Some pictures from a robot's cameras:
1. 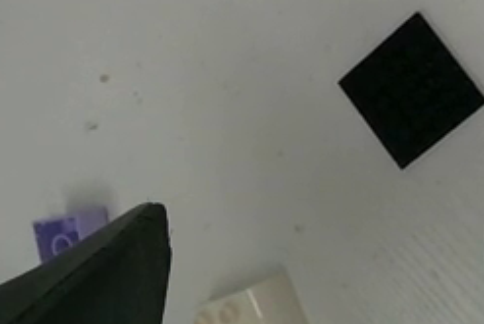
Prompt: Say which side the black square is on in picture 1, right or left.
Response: right

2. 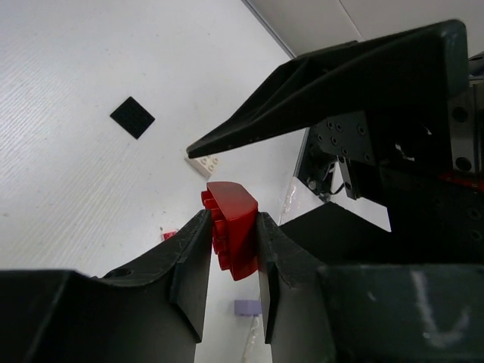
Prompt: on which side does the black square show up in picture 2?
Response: left

